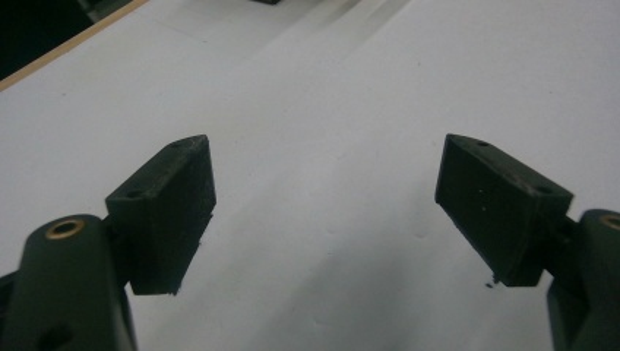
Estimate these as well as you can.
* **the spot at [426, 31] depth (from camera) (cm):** 20.3
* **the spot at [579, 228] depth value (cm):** 6.9
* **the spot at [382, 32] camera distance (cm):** 21.3
